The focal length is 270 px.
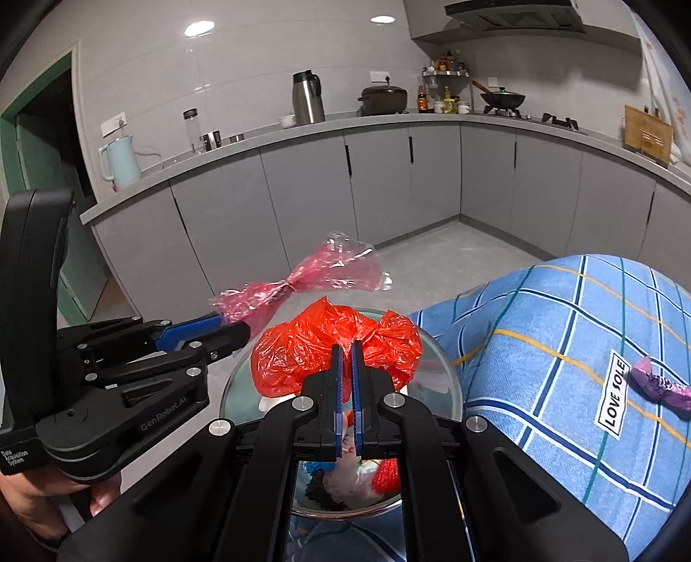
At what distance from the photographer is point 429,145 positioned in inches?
52.74

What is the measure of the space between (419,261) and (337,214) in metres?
0.529

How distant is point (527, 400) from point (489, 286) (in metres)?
0.233

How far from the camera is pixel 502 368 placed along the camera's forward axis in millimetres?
189

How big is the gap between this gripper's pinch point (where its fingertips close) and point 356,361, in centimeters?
2.2

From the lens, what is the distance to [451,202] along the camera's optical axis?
163.4cm

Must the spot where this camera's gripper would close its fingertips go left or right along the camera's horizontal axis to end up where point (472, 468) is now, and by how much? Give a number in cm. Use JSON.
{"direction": "right", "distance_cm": 3.4}

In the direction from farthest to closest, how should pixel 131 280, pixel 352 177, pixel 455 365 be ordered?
1. pixel 352 177
2. pixel 131 280
3. pixel 455 365

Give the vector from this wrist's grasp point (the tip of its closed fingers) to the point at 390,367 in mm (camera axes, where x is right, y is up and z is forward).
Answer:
(24, -7, 2)

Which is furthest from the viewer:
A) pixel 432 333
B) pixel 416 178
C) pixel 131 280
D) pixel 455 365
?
pixel 416 178

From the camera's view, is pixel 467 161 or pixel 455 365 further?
pixel 467 161

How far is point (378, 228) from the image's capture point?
4.777ft

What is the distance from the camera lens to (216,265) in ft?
3.634

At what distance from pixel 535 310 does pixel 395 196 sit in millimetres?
1284

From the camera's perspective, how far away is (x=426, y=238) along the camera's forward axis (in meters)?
1.652

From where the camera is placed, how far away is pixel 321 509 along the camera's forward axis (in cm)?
22.5

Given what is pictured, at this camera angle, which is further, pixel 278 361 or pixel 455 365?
pixel 455 365

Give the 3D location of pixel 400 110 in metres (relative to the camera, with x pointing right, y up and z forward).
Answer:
(0.359, 1.049, 1.355)

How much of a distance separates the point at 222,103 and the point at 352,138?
845 mm

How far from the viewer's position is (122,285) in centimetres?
90.3

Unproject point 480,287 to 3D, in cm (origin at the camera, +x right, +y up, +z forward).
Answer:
(22.5, -0.7, 39.2)

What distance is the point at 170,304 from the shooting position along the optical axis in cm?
107.0

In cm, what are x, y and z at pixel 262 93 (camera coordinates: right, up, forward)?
(-48.0, 115.3, 126.9)

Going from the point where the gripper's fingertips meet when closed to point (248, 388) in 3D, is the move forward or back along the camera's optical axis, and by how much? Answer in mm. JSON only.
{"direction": "forward", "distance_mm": 131}

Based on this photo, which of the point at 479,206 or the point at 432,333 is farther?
the point at 479,206

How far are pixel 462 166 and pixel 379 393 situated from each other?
1817mm

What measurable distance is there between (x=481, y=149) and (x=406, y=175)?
0.544m
